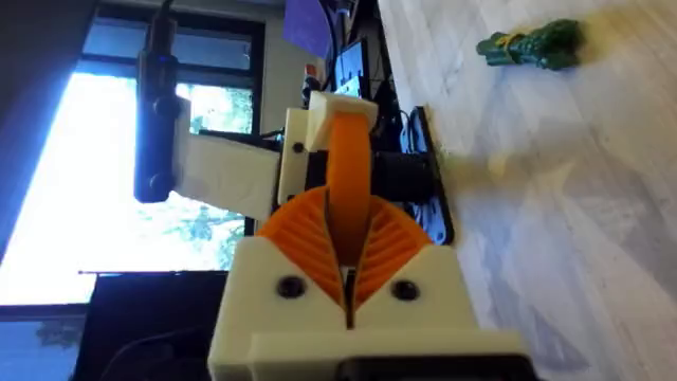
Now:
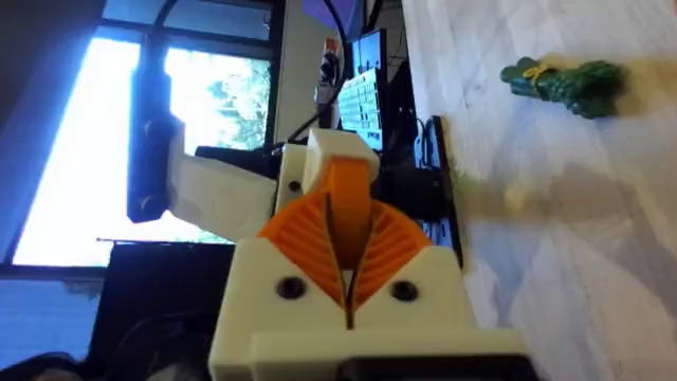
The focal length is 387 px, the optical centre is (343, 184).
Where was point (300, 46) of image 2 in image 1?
[281, 73]
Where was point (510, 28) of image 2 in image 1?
[481, 13]
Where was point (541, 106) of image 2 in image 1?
[513, 71]
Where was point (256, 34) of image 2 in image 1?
[237, 64]
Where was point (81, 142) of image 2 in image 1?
[62, 175]
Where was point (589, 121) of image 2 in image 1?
[556, 73]
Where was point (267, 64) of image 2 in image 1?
[248, 93]
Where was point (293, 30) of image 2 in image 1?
[274, 58]
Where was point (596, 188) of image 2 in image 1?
[569, 133]
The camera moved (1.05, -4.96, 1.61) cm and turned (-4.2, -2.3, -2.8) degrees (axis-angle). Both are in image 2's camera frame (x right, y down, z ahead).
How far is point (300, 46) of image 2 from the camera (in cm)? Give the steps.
Match in image 1: (281, 73)
Lens distortion: small
Without the rotation = (281, 73) rotated by (4.2, 2.3, 2.8) degrees = (302, 40)
Parallax in y = 40 - 46 = -6 px, too small to triangulate
Estimated depth ≈ 282.3 cm
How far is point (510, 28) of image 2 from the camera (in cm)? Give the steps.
Match in image 1: (481, 13)
Lens distortion: small
Without the rotation = (481, 13) rotated by (4.2, 2.3, 2.8) degrees = (514, -17)
Parallax in y = -17 - 28 = -45 px
Pixels from centre = -17 - 184 = -201 px
Depth = (focal length × move down - pixels from centre × move ahead) / parallax = (387 × (-4.96) - (-201) × 1.61) / (-45) = (-1919.52 - (-323.61)) / (-45) = -1595.91 / (-45) = 35.5 cm
